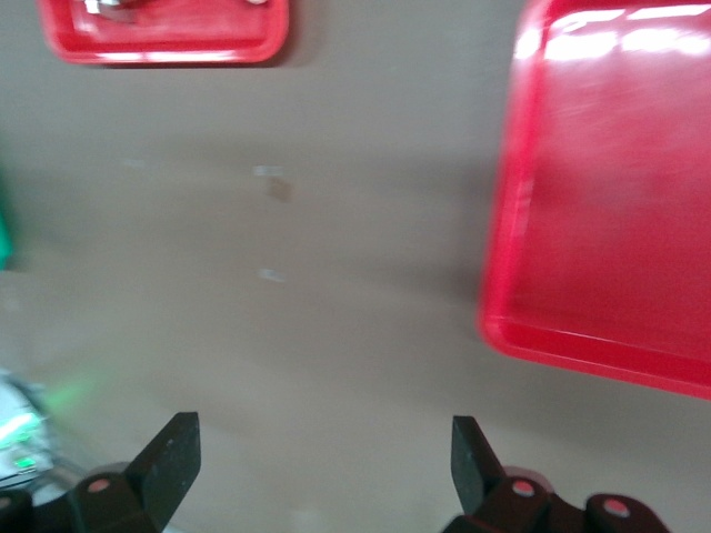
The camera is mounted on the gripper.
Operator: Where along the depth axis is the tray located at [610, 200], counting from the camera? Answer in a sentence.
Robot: I'd estimate 376 mm.
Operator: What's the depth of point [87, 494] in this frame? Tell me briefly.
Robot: Estimated at 102 mm.
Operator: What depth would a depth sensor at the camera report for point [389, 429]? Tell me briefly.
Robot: 562 mm, roughly.
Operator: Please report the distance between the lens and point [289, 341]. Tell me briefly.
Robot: Depth: 576 mm.
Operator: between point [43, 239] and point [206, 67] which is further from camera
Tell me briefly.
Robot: Probably point [43, 239].
